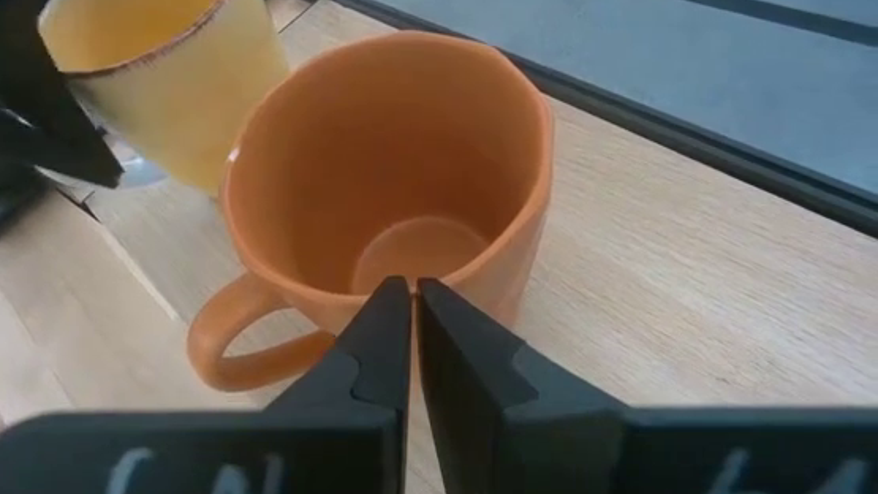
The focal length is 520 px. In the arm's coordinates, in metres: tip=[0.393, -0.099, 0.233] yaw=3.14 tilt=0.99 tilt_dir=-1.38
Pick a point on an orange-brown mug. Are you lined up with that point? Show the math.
Orange-brown mug: at (389, 170)
Going straight down, the gripper lands at: (477, 415)
Error right in the picture ≈ -0.019 m
Error up in the picture ≈ 0.081 m
Picture right, in the arm's axes = (cos(yaw), sin(yaw)) = (cos(3.14), sin(3.14)) = (-1.000, 0.002)
Picture up, in the arm's axes = (-sin(yaw), cos(yaw)) = (-0.002, -1.000)
Move = error right · picture right + error up · picture up = -0.019 · (-1.000, 0.002) + 0.081 · (-0.002, -1.000) = (0.019, -0.081) m
Goal = tip + move = (0.393, -0.099) + (0.019, -0.081) = (0.412, -0.180) m
Length of the move = √(0.019² + (-0.081)²) = 0.083 m
Lined up (within 0.02 m)? 0.083 ≥ 0.02, so no
